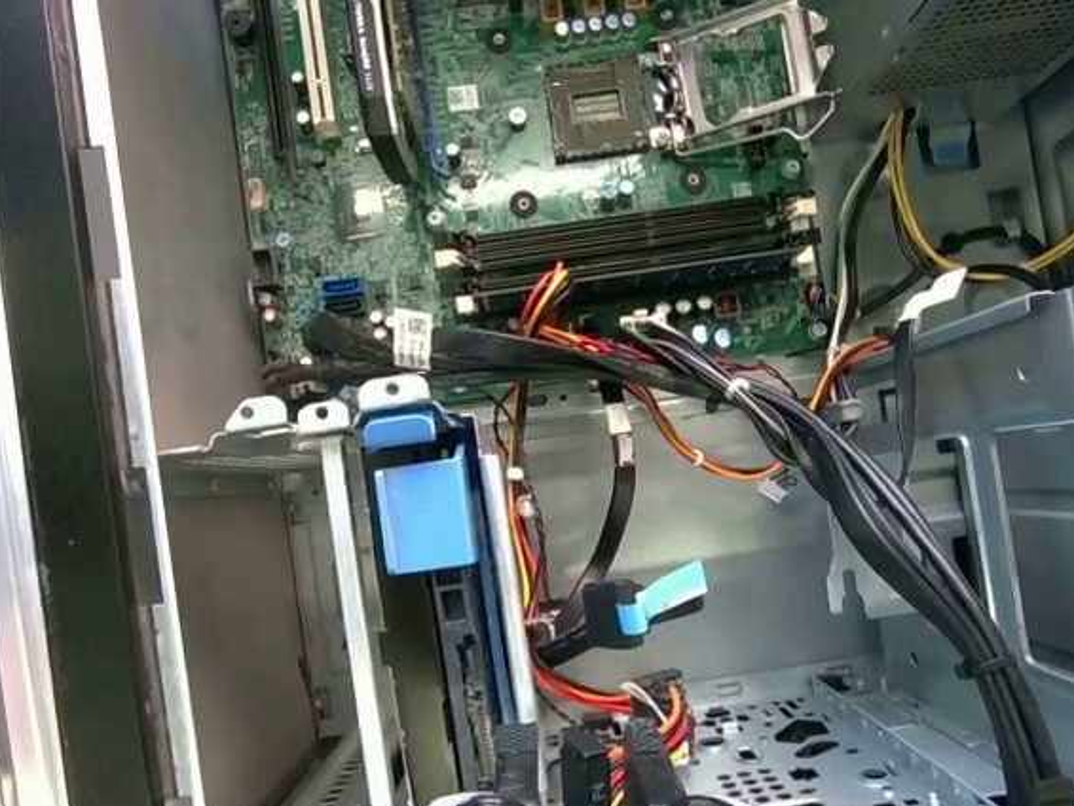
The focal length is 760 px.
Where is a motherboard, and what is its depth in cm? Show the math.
Position in the image: (439, 150)
Edges: (243, 179), (811, 179)
Span in the image = 811 - 243 = 568 px
Actual span ≈ 24.8 cm
Distance = focal length * actual span / span in the image = 760 * 24.8 / 568 = 33.2 cm
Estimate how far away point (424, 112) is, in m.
0.31
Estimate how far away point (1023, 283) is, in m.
0.29
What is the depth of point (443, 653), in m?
0.19
